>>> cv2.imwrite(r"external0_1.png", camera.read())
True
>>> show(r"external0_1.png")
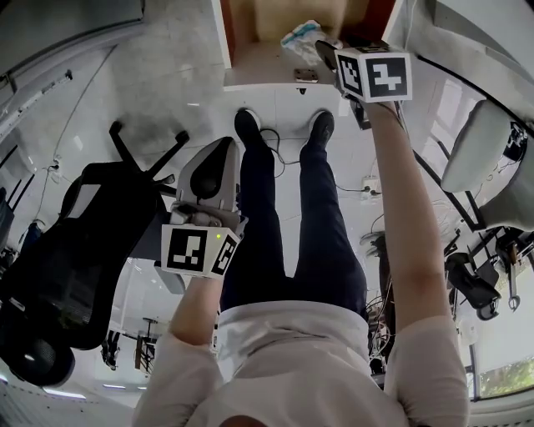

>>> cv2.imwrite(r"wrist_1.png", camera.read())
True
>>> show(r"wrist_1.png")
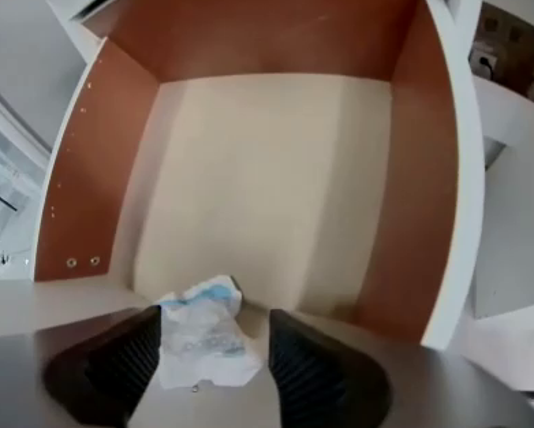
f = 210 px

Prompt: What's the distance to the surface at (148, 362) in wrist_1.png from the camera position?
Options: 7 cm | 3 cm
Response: 7 cm

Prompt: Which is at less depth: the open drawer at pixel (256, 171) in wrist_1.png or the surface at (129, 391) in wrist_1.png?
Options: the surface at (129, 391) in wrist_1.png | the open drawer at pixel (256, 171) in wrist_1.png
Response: the surface at (129, 391) in wrist_1.png

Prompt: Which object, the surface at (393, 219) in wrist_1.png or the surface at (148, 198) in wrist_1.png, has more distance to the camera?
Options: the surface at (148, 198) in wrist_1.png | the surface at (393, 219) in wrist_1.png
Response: the surface at (148, 198) in wrist_1.png

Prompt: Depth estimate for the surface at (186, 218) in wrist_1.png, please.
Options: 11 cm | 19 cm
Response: 19 cm

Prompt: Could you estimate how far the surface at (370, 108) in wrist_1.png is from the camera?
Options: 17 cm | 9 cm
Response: 17 cm

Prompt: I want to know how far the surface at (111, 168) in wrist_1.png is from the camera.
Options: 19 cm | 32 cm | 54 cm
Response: 19 cm

